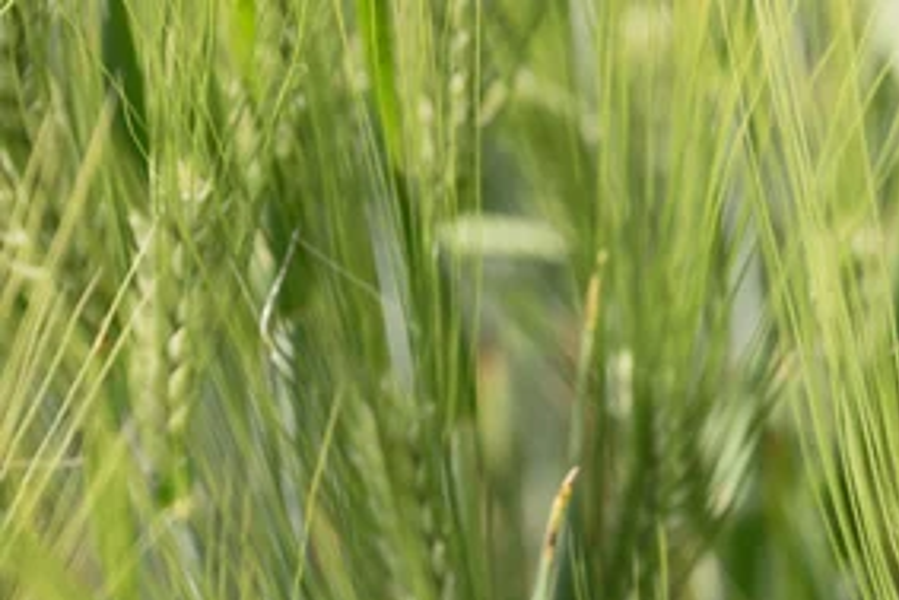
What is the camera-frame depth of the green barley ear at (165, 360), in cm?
55.1
